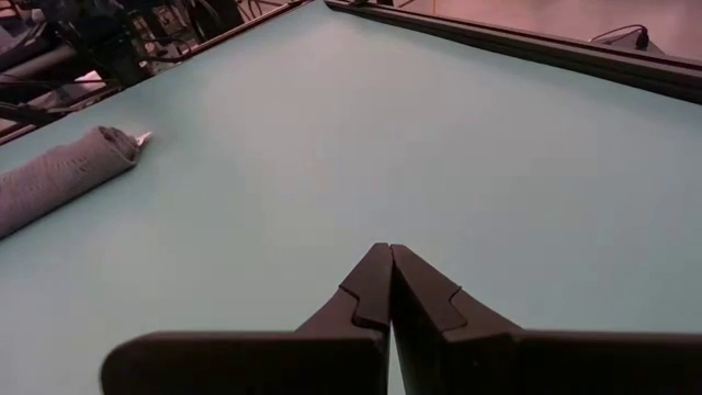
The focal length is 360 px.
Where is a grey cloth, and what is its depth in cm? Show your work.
Position in the image: (79, 165)
Edge pixels: (47, 152), (73, 198)
Apparent span = √((73 − 47)² + (198 − 152)²) = 53 px
Physical span ≈ 6.4 cm
Depth = focal length × physical span / apparent span = 360 × 6.4 / 53 = 43.5 cm
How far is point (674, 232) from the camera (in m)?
0.185
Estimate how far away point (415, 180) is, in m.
0.272
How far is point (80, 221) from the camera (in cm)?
38.2
